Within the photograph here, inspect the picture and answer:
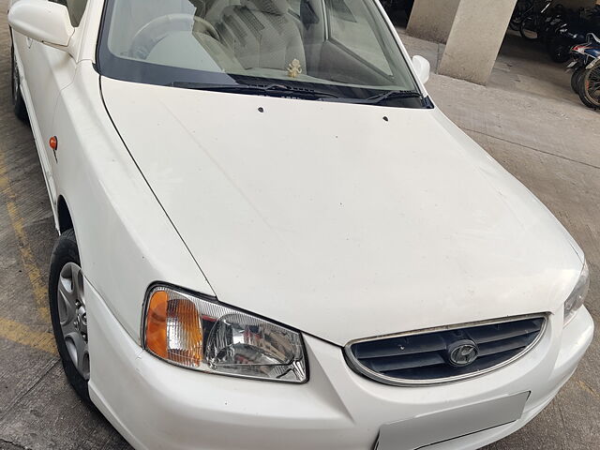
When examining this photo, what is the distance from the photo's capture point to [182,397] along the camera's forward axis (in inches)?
55.0

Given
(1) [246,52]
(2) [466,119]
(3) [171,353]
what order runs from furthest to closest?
(2) [466,119], (1) [246,52], (3) [171,353]

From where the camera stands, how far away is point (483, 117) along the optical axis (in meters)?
6.97

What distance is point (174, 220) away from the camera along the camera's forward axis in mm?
1601

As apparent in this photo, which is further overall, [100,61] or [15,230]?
[15,230]

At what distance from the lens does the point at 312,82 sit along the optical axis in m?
2.53

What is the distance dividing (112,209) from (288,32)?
149cm

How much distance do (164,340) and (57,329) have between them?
36.9 inches

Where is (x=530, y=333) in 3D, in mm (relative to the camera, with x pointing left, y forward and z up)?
(-728, 1797, -342)

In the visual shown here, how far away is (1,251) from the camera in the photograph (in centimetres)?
290

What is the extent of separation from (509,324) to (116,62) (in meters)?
1.70

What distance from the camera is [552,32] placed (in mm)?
12852

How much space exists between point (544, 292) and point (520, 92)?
7739 millimetres

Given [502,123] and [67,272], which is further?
[502,123]

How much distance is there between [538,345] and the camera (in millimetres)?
1805

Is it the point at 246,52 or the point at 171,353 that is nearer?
the point at 171,353

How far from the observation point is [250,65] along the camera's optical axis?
8.09 feet

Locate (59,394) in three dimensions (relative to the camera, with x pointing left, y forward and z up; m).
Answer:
(0.91, 2.14, -0.64)

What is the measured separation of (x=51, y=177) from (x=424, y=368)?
174 centimetres

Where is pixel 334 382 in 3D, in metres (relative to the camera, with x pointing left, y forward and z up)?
(-0.09, 1.46, -0.40)

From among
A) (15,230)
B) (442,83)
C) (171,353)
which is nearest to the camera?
(171,353)

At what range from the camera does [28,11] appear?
232 cm

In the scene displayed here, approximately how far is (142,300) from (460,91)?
23.8 feet
